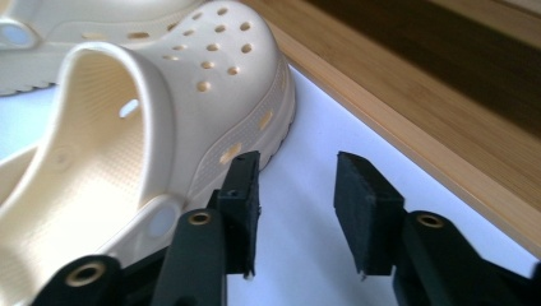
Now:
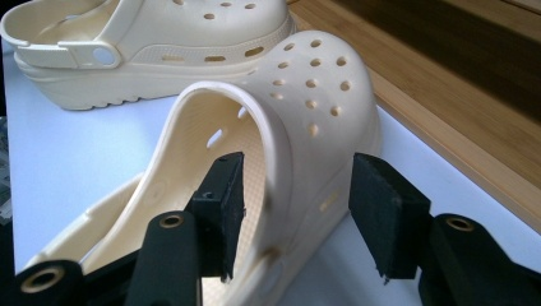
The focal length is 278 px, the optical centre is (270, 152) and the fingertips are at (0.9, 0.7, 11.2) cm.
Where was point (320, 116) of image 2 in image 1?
[215, 75]
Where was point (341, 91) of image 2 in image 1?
[242, 53]
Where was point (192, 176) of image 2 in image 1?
[104, 144]
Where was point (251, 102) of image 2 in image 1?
[128, 59]
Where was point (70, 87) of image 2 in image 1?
out of view
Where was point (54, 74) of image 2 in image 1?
out of view
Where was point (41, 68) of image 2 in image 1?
out of view
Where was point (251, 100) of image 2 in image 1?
[129, 57]
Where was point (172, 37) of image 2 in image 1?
[88, 14]
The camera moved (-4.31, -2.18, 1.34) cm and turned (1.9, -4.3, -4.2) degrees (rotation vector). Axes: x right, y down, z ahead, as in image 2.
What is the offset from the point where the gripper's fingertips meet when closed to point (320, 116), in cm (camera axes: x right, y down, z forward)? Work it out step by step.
Match in image 1: (215, 75)
Lens distortion: small
Without the rotation = (215, 75) rotated by (-1.9, 4.3, 4.2) degrees = (242, 83)
Shift in x = 242 − 320 = -78 px
Pixels from centre = 242 − 270 = -28 px
Depth = (focal length × move right − pixels from centre × move ahead) / shift = (278 × (-4.31) − (-28) × 1.34) / (-78) = (-1198.18 − (-37.52)) / (-78) = -1160.66 / (-78) = 14.9 cm
Right of the camera = (x − centre x) × depth / focal length = (320 − 270) × 14.9 / 278 = 2.7 cm
Down from the camera = (y − centre y) × depth / focal length = (116 − 152) × 14.9 / 278 = -1.9 cm
From the fingertips = (right, down, depth) − fingertips = (2.7, -1.9, 14.9) − (0.9, 0.7, 11.2) = (1.8, -2.6, 3.7) cm
Would the fingertips close on that exact spot? no
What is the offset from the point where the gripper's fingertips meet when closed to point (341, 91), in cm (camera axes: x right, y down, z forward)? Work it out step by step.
Match in image 1: (242, 53)
Lens distortion: small
Without the rotation = (242, 53) rotated by (-1.9, 4.3, 4.2) degrees = (270, 63)
Shift in x = 270 − 341 = -71 px
Pixels from centre = 270 − 270 = 0 px
Depth = (focal length × move right − pixels from centre × move ahead) / shift = (278 × (-4.31) − 0 × 1.34) / (-71) = (-1198.18 − 0) / (-71) = -1198.18 / (-71) = 16.9 cm
Right of the camera = (x − centre x) × depth / focal length = (341 − 270) × 16.9 / 278 = 4.3 cm
Down from the camera = (y − centre y) × depth / focal length = (91 − 152) × 16.9 / 278 = -3.7 cm
From the fingertips = (right, down, depth) − fingertips = (4.3, -3.7, 16.9) − (0.9, 0.7, 11.2) = (3.4, -4.4, 5.7) cm
Would the fingertips close on that exact spot? no
